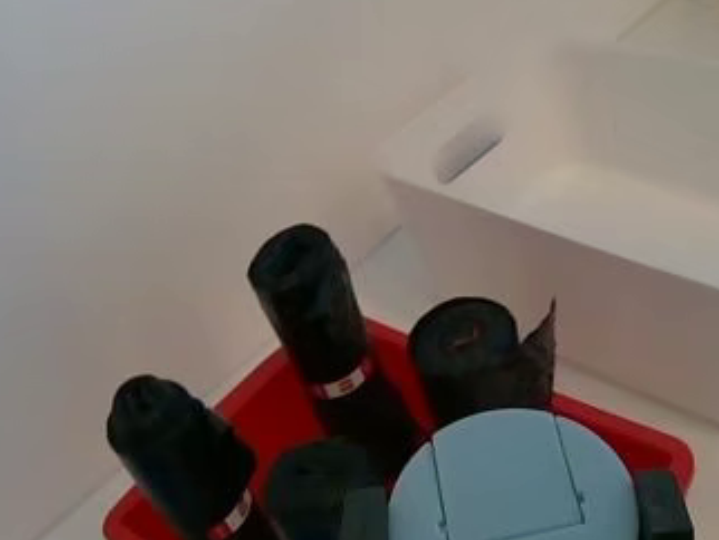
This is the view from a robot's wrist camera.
### Which is the more distant of the spot at (77,235) and the spot at (226,375)? Answer in JSON.
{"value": "spot at (226,375)"}

### Which is the more distant of the spot at (483,237) and the spot at (659,309)? Answer in JSON.
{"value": "spot at (483,237)"}

### How far back from the lens is the spot at (407,451), in cm? Answer in JSON.
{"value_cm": 50.3}

### The spot at (483,237) to the spot at (7,27), how far, in cm? Answer in JSON.
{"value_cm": 27.4}

### I'd like the distance from the camera to the spot at (606,313). Measure in cm. Answer in JSON.
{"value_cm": 47.5}

### Estimate how far from the lens the spot at (7,27) is. Measure in cm. Answer in JSON.
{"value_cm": 45.6}

